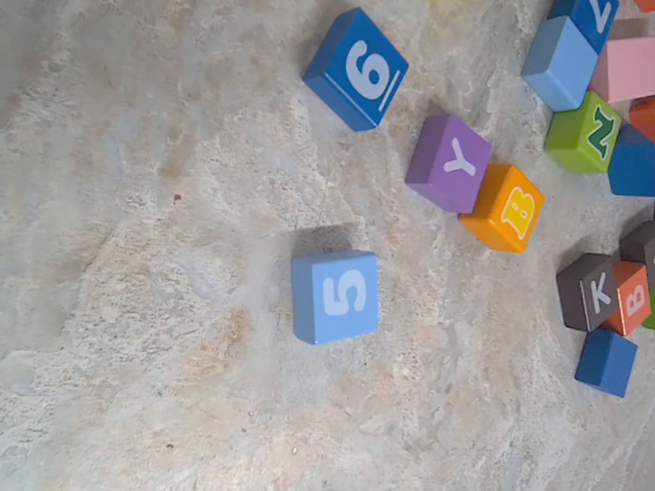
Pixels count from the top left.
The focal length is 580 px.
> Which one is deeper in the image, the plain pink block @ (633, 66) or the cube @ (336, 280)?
the plain pink block
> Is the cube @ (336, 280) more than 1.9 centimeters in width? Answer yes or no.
yes
